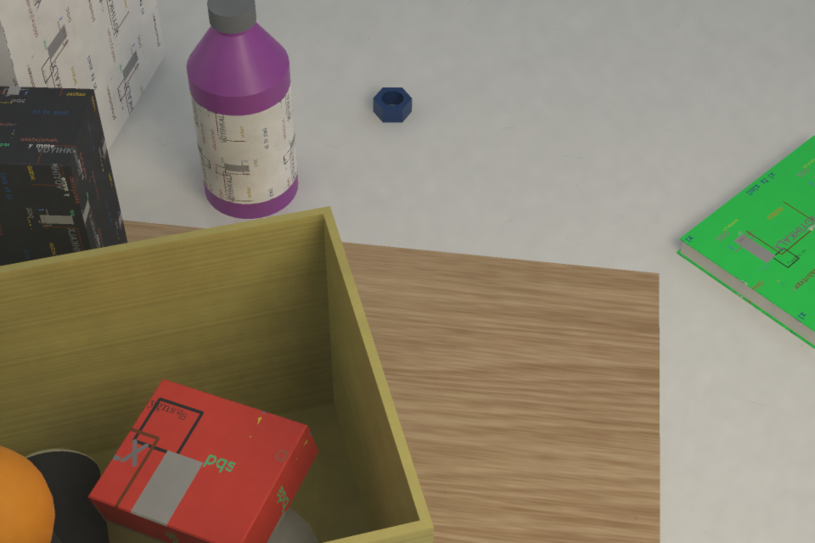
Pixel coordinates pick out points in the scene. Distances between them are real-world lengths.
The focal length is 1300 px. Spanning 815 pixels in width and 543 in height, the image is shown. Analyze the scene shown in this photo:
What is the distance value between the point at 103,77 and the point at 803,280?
505 mm

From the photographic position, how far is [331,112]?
3.252 feet

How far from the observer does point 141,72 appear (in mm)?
992

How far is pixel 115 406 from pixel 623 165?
0.417 m

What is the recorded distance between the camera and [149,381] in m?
0.741

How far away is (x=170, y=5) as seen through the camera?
108.0cm

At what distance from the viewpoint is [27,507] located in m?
0.596

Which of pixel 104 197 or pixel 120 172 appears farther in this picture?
pixel 120 172

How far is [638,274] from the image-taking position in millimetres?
881

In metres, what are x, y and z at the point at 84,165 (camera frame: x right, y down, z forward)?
(-0.182, -0.060, 0.733)

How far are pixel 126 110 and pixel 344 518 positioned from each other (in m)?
0.392

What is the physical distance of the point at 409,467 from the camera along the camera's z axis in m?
0.574

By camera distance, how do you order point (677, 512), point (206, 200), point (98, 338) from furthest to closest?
1. point (206, 200)
2. point (677, 512)
3. point (98, 338)

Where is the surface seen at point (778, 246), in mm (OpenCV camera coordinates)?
(252, -17, 881)

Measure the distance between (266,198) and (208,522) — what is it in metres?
0.326

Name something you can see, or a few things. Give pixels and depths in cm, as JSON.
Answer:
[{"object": "box", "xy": [204, 470], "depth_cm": 64.6}]

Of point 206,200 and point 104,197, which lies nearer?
point 104,197

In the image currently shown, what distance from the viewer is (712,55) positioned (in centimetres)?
104.2
